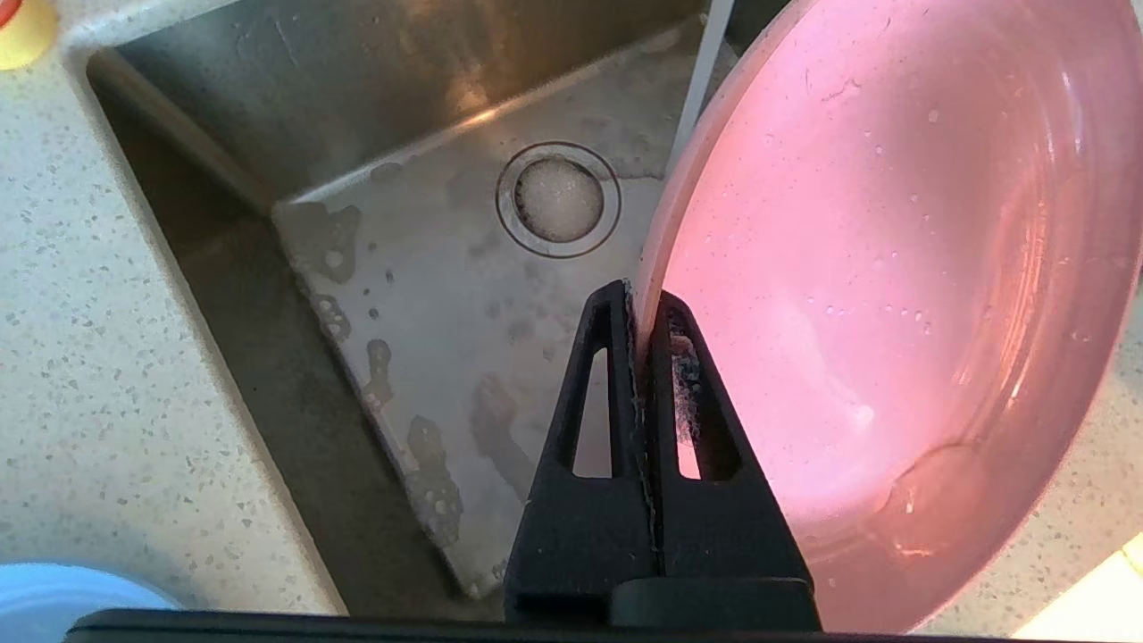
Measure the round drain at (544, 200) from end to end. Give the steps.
True size: about 11.7 cm
Edges: (496, 200), (620, 200)
Size in pixels = 620 - 496 = 124 px
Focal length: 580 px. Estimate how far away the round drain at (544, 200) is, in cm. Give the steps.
Distance from the camera = focal length * true size / size in pixels = 580 * 11.7 / 124 = 54.7 cm
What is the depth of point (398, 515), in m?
0.43
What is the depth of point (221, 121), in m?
0.41
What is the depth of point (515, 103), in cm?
56.3
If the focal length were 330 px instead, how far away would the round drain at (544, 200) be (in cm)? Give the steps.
Distance from the camera = focal length * true size / size in pixels = 330 * 11.7 / 124 = 31.1 cm
